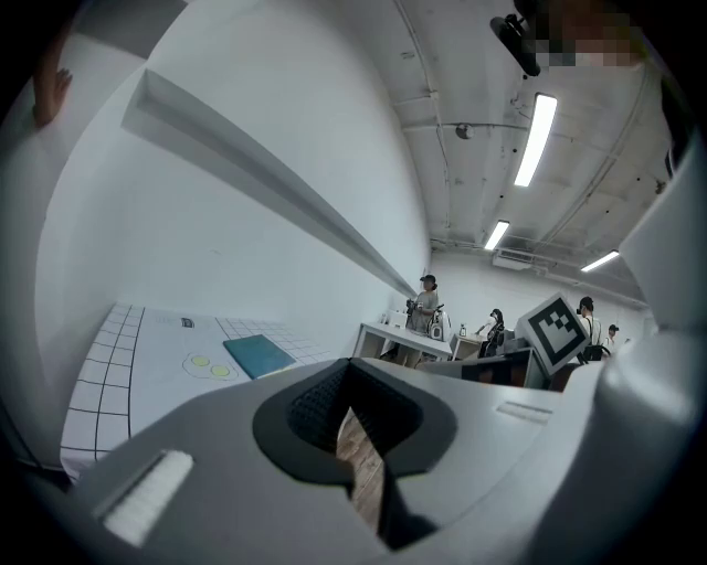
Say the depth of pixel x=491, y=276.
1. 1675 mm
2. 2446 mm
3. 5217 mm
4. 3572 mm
4
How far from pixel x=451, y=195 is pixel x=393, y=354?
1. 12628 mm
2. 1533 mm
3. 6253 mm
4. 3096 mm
4
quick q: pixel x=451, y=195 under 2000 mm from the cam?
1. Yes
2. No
2
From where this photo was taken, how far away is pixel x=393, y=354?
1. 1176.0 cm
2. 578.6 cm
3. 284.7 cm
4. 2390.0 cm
3
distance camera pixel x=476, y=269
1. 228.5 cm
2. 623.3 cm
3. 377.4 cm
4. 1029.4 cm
3
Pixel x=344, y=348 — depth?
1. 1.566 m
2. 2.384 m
1
